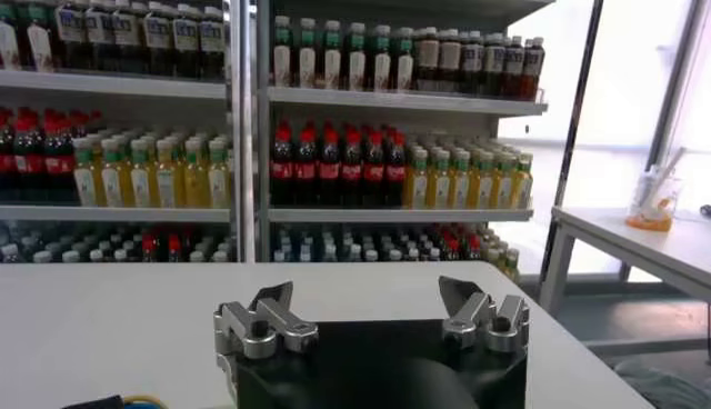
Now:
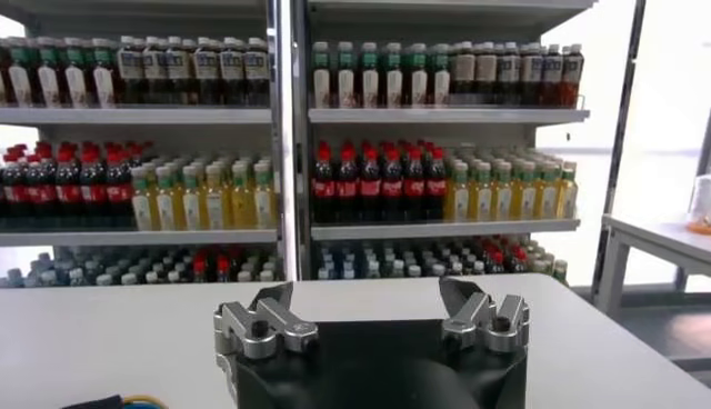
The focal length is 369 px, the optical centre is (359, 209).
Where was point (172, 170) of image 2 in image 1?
[120, 143]
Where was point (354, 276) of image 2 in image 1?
[311, 259]
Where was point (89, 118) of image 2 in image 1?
[24, 81]
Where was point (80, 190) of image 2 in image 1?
[13, 160]
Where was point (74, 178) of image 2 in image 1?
[7, 146]
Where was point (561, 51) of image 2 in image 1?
[524, 44]
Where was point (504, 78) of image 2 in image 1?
[468, 67]
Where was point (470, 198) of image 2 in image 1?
[429, 185]
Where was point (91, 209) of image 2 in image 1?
[27, 181]
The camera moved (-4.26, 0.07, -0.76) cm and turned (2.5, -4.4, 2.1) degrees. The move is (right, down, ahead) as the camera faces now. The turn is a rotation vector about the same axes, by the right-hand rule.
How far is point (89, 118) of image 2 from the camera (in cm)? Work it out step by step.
In image 1: (24, 81)
Lens distortion: small
Without the rotation = (24, 81) rotated by (-2.5, 4.4, -2.1) degrees = (72, 117)
Shift in x = 72 − 89 = -17 px
Pixels from centre = 72 − 359 = -287 px
Depth = (focal length × move right − pixels from centre × move ahead) ÷ shift = (369 × (-4.26) − (-287) × (-0.76)) ÷ (-17) = (-1571.94 − 218.12) ÷ (-17) = -1790.06 ÷ (-17) = 105.3 cm
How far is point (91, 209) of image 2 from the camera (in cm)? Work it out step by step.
In image 1: (27, 181)
Lens distortion: small
Without the rotation = (27, 181) rotated by (-2.5, 4.4, -2.1) degrees = (75, 209)
Shift in x = 75 − 91 = -16 px
Pixels from centre = 75 − 359 = -284 px
Depth = (focal length × move right − pixels from centre × move ahead) ÷ shift = (369 × (-4.26) − (-284) × (-0.76)) ÷ (-16) = (-1571.94 − 215.84) ÷ (-16) = -1787.78 ÷ (-16) = 111.7 cm
